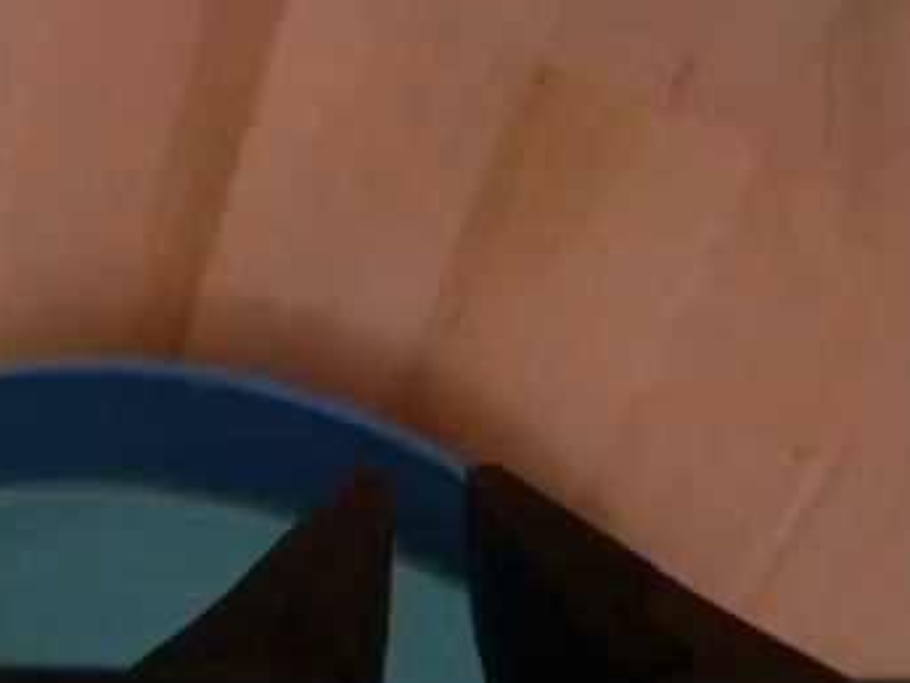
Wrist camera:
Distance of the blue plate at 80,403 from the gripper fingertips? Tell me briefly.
About 0.085 m from the blue plate at 80,403.
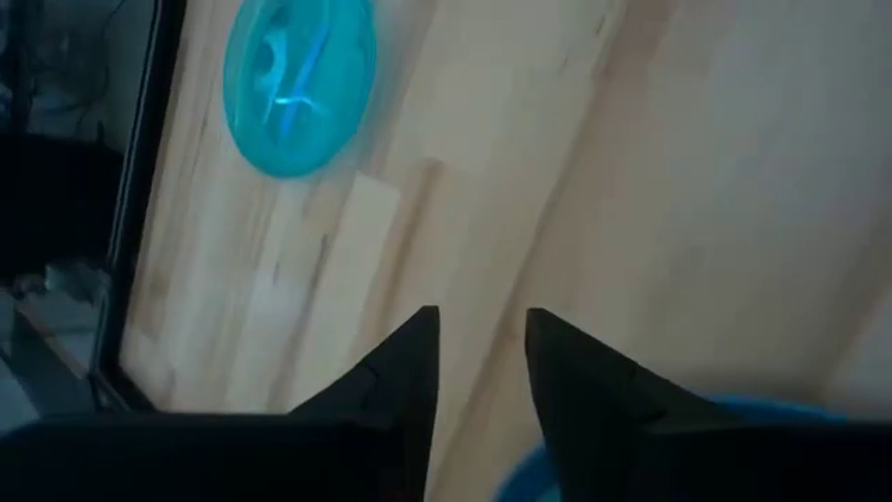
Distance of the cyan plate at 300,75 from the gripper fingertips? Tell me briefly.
About 0.289 m from the cyan plate at 300,75.
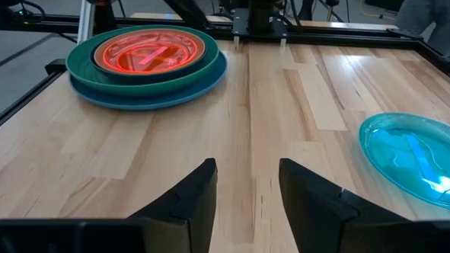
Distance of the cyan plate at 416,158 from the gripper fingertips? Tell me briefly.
About 0.296 m from the cyan plate at 416,158.
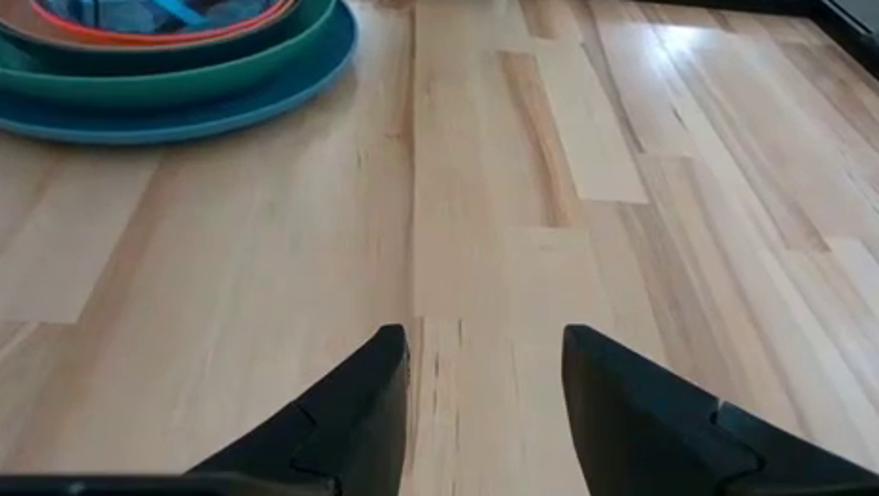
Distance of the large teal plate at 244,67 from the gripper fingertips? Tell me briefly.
About 0.285 m from the large teal plate at 244,67.
